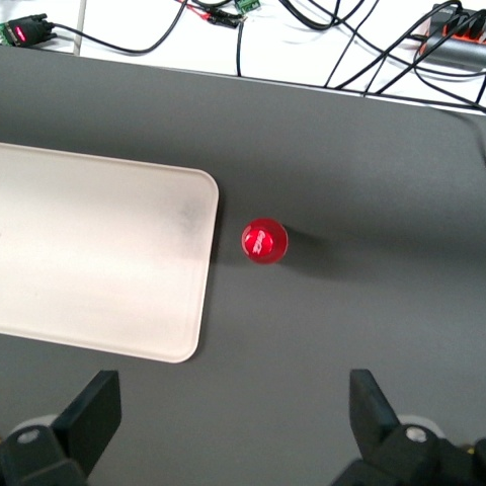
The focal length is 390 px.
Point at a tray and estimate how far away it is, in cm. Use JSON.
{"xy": [78, 249], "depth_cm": 55.1}
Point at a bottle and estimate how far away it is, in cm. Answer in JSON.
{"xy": [264, 240], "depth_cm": 35.5}
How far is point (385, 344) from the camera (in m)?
0.528
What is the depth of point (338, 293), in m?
0.531
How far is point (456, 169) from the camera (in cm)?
52.0
